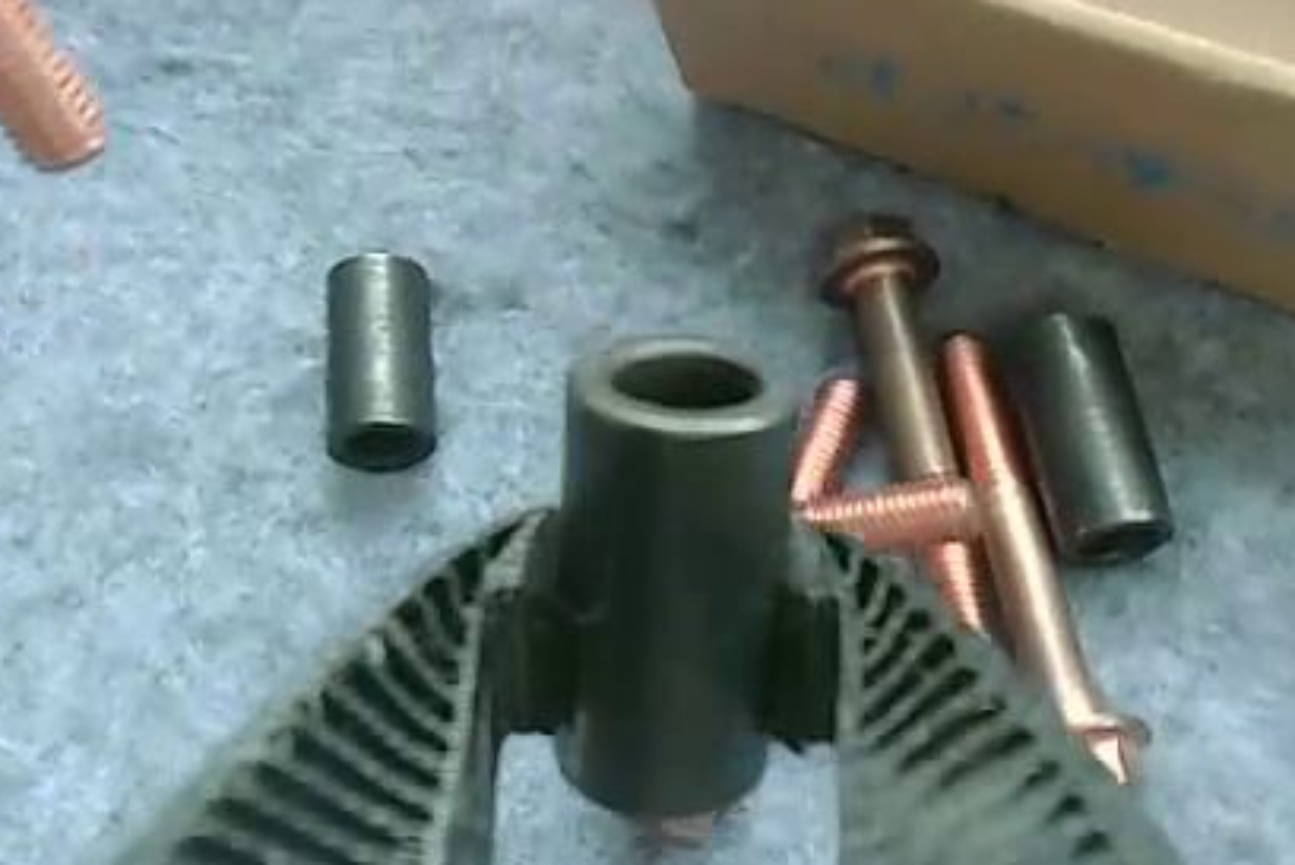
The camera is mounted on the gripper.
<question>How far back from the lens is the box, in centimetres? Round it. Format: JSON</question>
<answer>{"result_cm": 21}</answer>
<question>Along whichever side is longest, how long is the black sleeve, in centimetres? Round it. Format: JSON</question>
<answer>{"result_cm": 4}</answer>
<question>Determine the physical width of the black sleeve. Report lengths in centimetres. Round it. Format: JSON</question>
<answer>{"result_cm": 2}</answer>
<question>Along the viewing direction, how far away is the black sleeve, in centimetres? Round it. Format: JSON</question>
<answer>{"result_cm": 10}</answer>
